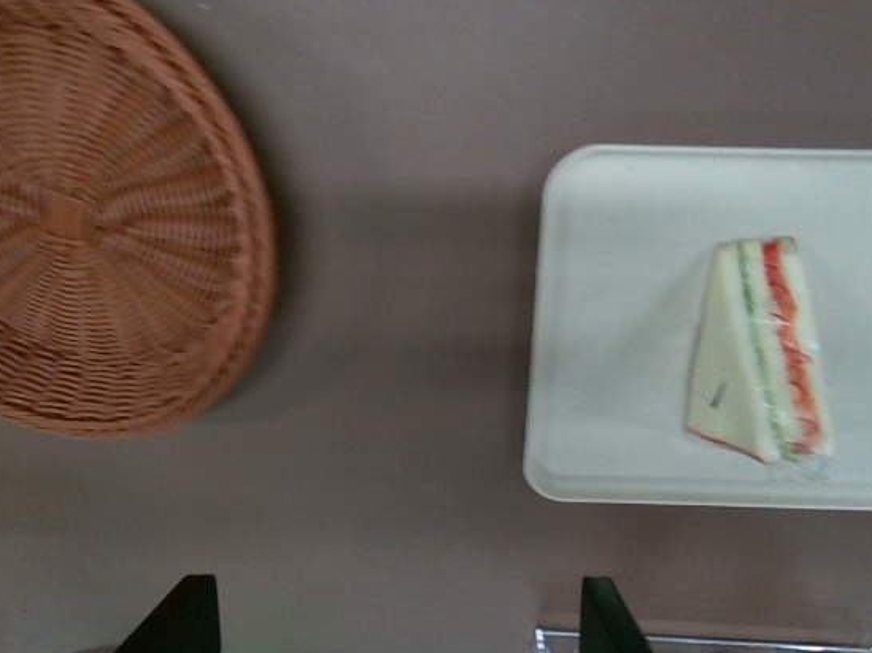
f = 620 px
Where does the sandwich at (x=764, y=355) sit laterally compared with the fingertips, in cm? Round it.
Right by 20 centimeters
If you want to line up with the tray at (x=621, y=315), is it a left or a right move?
Right
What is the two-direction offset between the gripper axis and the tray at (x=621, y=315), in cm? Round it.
Right by 13 centimeters, then up by 6 centimeters
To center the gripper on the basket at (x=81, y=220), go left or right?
Left
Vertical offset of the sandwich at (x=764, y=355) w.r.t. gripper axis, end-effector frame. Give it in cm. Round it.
Up by 4 centimeters
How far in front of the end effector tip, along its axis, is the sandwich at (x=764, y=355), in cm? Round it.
21 centimeters
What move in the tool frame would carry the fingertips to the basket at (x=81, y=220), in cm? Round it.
Left by 23 centimeters, then up by 12 centimeters, then forward by 27 centimeters
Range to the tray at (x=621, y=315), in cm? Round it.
43 centimeters
